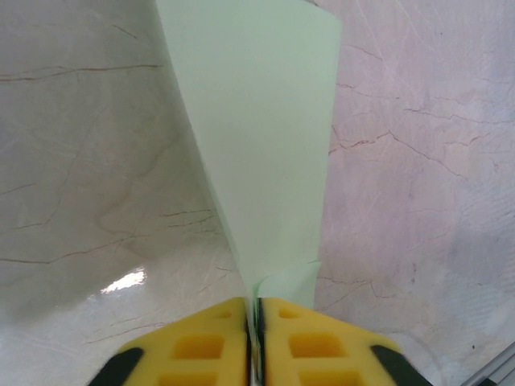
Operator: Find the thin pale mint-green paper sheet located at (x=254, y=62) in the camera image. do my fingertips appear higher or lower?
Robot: lower
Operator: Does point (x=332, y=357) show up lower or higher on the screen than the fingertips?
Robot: lower
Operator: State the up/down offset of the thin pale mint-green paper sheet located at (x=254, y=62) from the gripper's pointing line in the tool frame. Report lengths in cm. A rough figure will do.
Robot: 7 up
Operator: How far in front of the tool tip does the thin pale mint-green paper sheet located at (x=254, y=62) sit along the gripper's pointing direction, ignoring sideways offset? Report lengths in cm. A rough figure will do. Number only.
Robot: 5
